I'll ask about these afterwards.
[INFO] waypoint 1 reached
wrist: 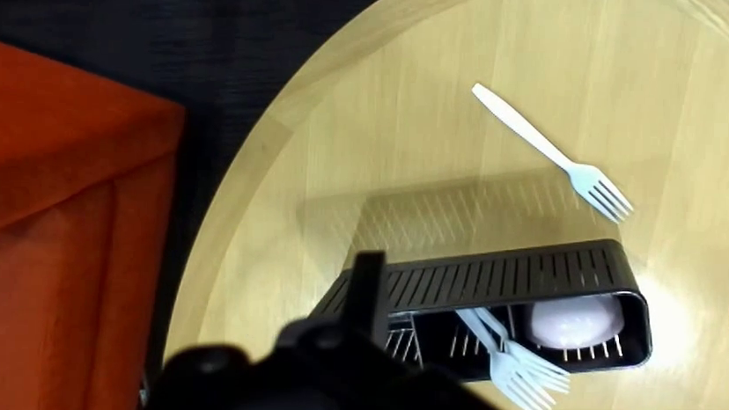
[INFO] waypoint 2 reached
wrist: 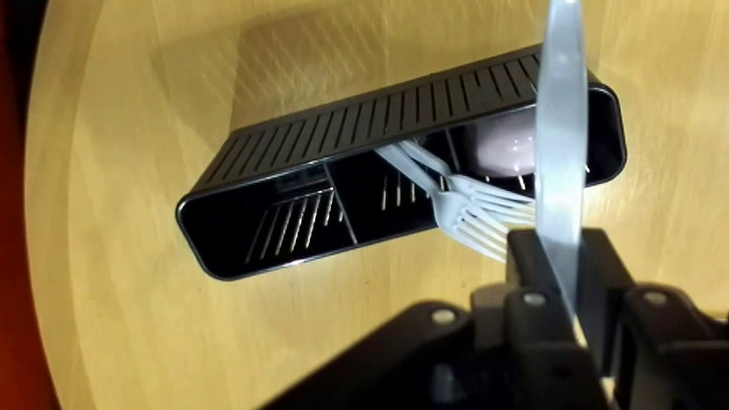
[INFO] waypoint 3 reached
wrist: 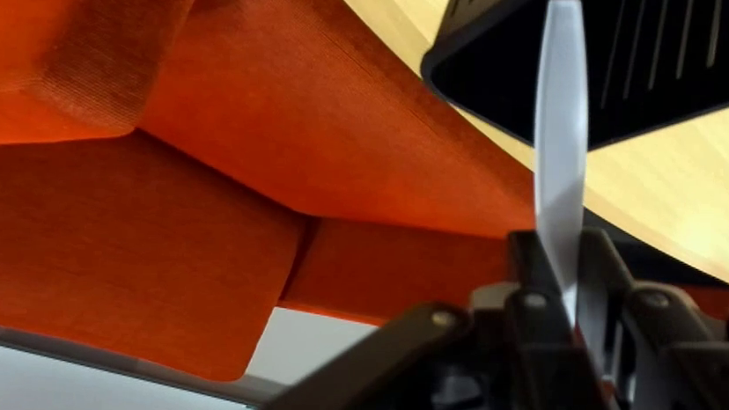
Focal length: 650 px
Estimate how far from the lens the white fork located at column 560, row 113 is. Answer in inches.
5.7in
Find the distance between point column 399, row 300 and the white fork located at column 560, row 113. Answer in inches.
40.4in
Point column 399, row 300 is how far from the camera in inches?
45.4in
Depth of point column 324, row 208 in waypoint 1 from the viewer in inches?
22.9in
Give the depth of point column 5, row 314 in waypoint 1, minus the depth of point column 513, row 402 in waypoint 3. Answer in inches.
28.0in
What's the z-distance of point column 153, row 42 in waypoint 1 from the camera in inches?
43.2in
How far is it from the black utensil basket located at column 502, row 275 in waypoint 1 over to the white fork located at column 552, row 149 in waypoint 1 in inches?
4.5in
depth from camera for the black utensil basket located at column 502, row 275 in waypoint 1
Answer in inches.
19.9in
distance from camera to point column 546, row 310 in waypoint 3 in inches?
4.8in
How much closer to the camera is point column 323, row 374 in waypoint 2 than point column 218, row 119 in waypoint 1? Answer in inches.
39.9in
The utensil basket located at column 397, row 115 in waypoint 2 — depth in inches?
15.5in
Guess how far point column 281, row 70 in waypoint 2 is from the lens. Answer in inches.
18.0in
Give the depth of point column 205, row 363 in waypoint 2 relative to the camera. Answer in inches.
23.3in
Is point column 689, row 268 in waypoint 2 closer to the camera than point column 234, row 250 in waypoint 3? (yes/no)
yes
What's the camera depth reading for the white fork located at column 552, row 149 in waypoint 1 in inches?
20.5in
